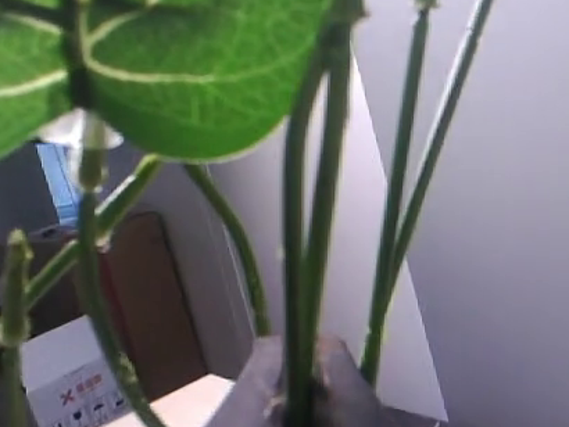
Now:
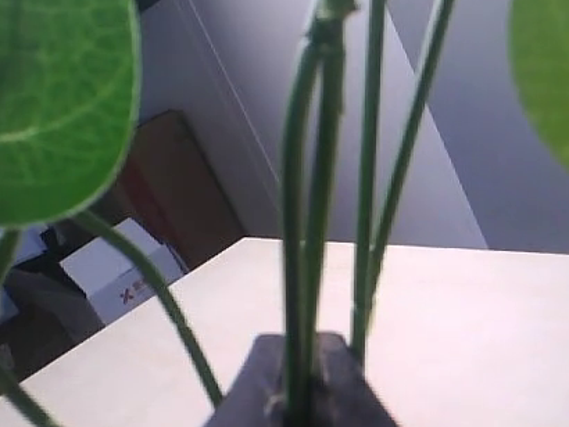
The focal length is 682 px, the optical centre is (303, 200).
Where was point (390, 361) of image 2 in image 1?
out of view
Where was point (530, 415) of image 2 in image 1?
out of view
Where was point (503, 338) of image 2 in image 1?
out of view
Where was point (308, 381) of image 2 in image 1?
on the gripper
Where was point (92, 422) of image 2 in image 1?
out of view
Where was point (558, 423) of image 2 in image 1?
out of view
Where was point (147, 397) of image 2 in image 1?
out of view
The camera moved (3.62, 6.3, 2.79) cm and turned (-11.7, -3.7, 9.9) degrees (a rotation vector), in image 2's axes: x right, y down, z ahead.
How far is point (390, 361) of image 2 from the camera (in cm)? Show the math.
Same point in image 1: out of view, so can't triangulate
Estimated depth ≈ 40.7 cm
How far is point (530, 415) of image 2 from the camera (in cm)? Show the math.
Same point in image 1: out of view, so can't triangulate
Estimated depth ≈ 31.5 cm
